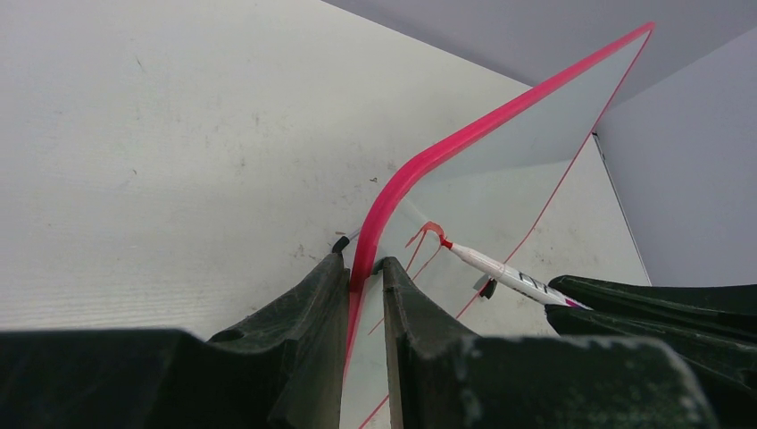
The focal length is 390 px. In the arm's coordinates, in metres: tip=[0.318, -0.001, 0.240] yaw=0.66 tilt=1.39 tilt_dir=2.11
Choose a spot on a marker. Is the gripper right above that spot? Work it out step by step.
Marker: at (511, 276)
Going straight down, the gripper lands at: (363, 263)
Gap right in the image ≈ 0.090 m
Gap up in the image ≈ 0.011 m, ignoring height (the point only appears below the landing spot because of the viewpoint)
Image right, in the arm's axes = (cos(yaw), sin(yaw)) = (cos(0.66), sin(0.66)) = (0.790, 0.613)
Image up, in the arm's axes = (-sin(yaw), cos(yaw)) = (-0.613, 0.790)
Move = gap right * image right + gap up * image up = 0.090 * (0.790, 0.613) + 0.011 * (-0.613, 0.790) = (0.064, 0.064) m
New position = tip + move = (0.318, -0.001) + (0.064, 0.064) = (0.382, 0.063) m
Distance to move = sqrt(0.064^2 + 0.064^2) = 0.091 m
Lined up (within 0.02 m)? 0.091 >= 0.02, so no
